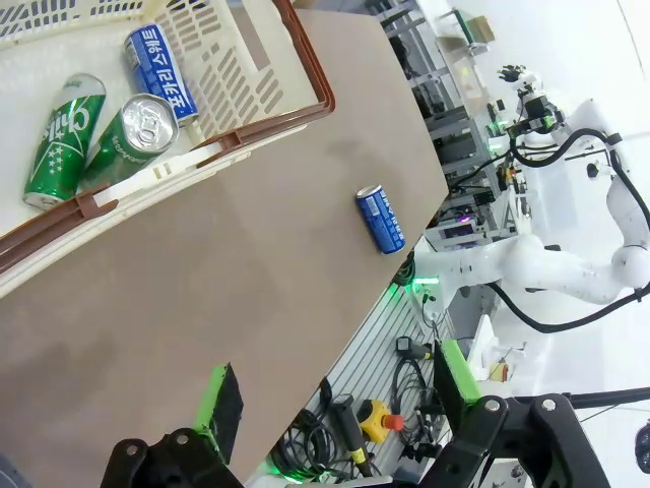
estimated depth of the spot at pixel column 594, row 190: 292.0 cm
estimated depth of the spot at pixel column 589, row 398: 64.9 cm
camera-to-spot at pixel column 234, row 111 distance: 37.6 cm
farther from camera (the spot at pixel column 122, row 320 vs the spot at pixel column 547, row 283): the spot at pixel column 547, row 283
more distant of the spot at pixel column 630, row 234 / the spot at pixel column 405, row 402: the spot at pixel column 405, row 402
